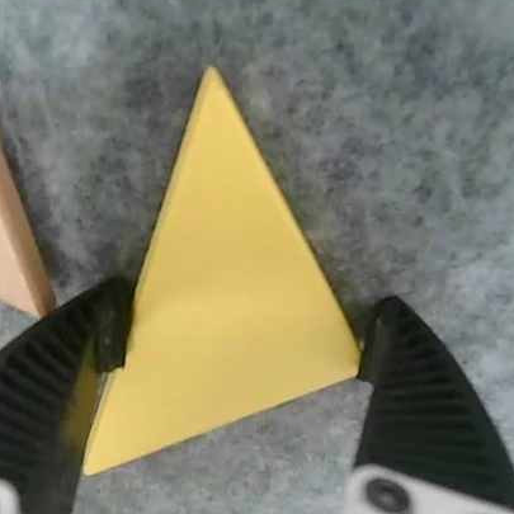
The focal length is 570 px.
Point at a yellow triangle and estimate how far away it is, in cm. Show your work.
Location: (241, 330)
Opposite edges: (142, 268), (350, 333)
Size in pixels = sqrt((350 - 142)^2 + (333 - 268)^2) = 218 px
Actual size ≈ 4.3 cm
Depth = focal length * actual size / size in pixels = 570 * 4.3 / 218 = 11.2 cm
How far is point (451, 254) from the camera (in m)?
0.10
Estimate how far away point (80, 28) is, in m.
0.09
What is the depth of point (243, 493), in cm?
13.9
